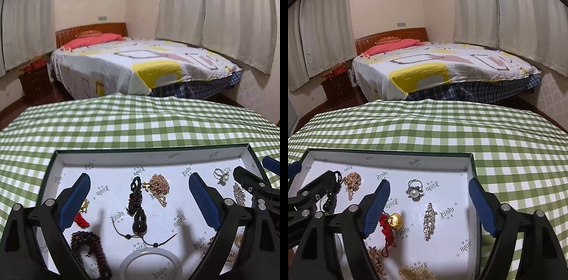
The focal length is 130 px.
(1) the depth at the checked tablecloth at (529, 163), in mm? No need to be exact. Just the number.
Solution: 177
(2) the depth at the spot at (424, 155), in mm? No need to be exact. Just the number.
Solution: 172
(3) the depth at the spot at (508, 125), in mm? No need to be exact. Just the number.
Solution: 273
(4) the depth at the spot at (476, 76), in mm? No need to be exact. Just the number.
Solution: 523
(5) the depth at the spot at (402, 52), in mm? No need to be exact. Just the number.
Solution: 1080
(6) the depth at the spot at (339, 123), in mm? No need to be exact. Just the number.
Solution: 311
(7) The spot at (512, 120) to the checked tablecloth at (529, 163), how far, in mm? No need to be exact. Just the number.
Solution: 159
